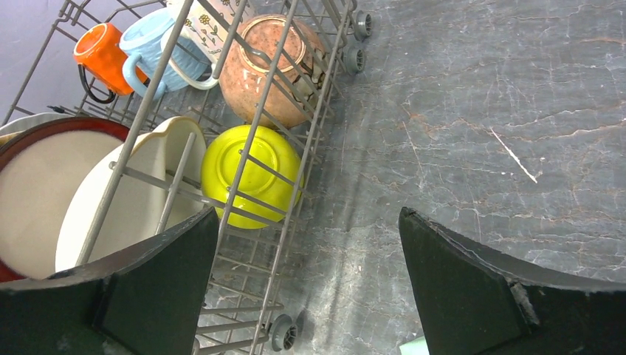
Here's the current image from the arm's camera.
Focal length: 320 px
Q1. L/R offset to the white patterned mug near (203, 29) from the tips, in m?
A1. Left 0.123 m.

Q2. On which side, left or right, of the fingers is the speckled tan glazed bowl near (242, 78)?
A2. Left.

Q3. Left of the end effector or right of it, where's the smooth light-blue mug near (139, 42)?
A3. Left.

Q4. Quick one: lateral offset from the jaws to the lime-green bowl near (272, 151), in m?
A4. Left 0.035 m.

